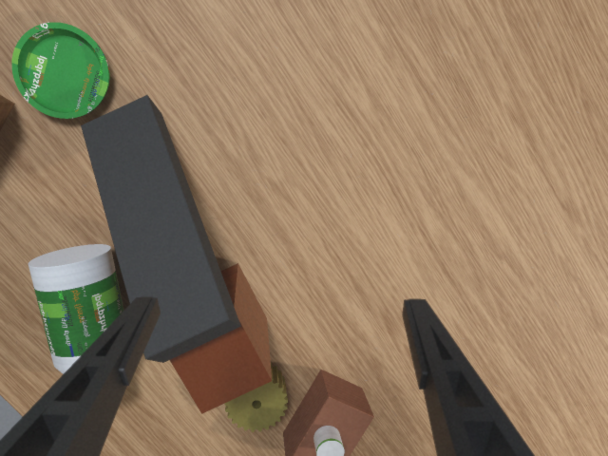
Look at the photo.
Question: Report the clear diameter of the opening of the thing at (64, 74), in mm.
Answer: 49 millimetres

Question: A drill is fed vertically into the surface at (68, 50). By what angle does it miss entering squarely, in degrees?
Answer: 0°

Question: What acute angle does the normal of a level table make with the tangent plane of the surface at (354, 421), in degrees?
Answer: 90°

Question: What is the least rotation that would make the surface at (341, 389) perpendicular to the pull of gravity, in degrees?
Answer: 90°

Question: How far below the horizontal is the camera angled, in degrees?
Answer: 76°

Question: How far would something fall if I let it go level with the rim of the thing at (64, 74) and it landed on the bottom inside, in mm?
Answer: 7 millimetres

